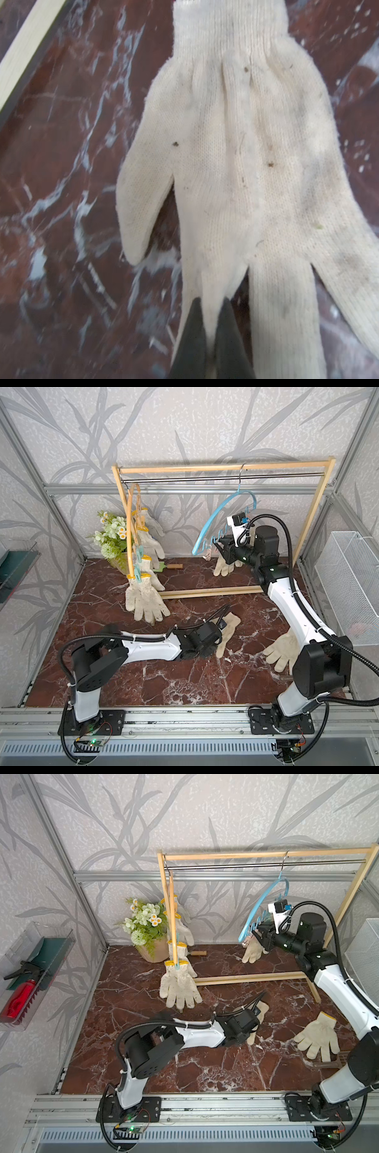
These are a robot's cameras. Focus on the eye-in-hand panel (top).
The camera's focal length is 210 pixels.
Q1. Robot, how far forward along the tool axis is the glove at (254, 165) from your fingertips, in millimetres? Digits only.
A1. 40

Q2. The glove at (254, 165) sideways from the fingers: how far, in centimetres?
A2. 2.2 right

